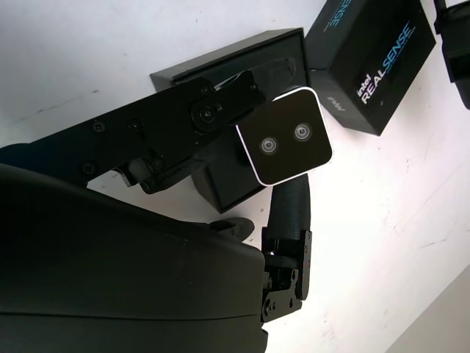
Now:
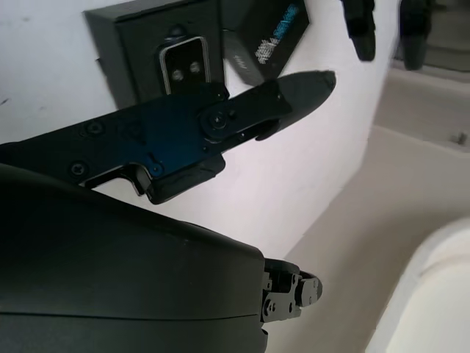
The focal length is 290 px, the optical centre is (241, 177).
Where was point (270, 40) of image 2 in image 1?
[378, 73]
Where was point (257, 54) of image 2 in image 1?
[360, 92]
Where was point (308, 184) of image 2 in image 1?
[434, 240]
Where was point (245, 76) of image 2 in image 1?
[343, 119]
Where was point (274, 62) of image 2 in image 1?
[381, 99]
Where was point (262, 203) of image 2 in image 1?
[370, 265]
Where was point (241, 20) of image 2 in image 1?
[335, 55]
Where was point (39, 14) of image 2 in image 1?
[107, 83]
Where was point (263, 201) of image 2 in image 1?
[371, 262]
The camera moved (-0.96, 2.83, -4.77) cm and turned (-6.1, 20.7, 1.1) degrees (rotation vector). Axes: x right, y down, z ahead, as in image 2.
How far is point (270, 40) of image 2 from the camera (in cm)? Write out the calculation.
Match in image 1: (378, 73)
Lens distortion: small
Without the rotation = (378, 73) rotated by (6.1, -20.7, -1.1) degrees = (265, 47)
Parallax in y = 47 - 40 = 7 px, too small to triangulate
Depth by eye ≈ 28.9 cm
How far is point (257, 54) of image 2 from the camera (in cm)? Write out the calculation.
Match in image 1: (360, 92)
Lens distortion: small
Without the rotation = (360, 92) rotated by (6.1, -20.7, -1.1) degrees = (249, 64)
Parallax in y = 64 - 54 = 10 px
Pixels from centre = 64 - 177 = -113 px
Depth = (focal length × move down - pixels from centre × move ahead) / parallax = (290 × 2.83 - (-113) × (-4.77)) / 10 = (820.7 - 539.01) / 10 = 281.69 / 10 = 28.2 cm
